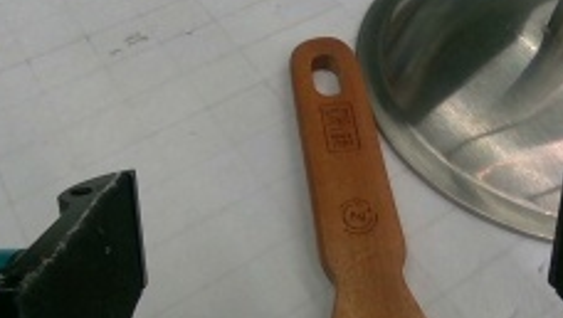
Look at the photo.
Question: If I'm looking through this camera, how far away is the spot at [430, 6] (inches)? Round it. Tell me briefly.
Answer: From where the picture was taken, the spot at [430, 6] is about 9 in away.

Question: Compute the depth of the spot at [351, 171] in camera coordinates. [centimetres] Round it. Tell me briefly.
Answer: Seen from the camera, the spot at [351, 171] lies at a depth of 16 cm.

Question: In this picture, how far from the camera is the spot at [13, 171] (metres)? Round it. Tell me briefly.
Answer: The spot at [13, 171] appears at a camera distance of 0.18 m.

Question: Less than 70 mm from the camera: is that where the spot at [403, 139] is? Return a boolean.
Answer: False

